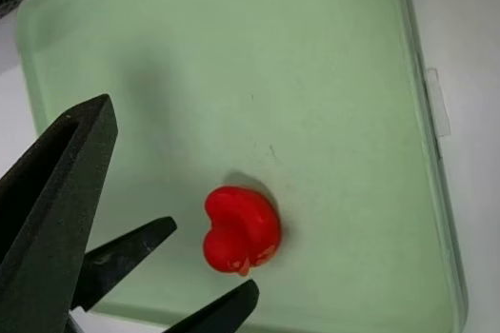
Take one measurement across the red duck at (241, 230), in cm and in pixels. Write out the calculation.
True size ≈ 3.9 cm
Edge pixels: (210, 229), (281, 232)
Apparent size = √((281 - 210)² + (232 - 229)²) = 71 px
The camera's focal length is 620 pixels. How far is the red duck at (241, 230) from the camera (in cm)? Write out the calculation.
Distance from the camera = focal length · true size / apparent size = 620 · 3.9 / 71 = 34.1 cm
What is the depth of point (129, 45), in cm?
42.7
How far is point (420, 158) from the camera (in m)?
0.283
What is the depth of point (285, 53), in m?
0.330
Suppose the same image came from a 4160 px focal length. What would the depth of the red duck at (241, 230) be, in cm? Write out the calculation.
Distance from the camera = focal length · true size / apparent size = 4160 · 3.9 / 71 = 228.5 cm
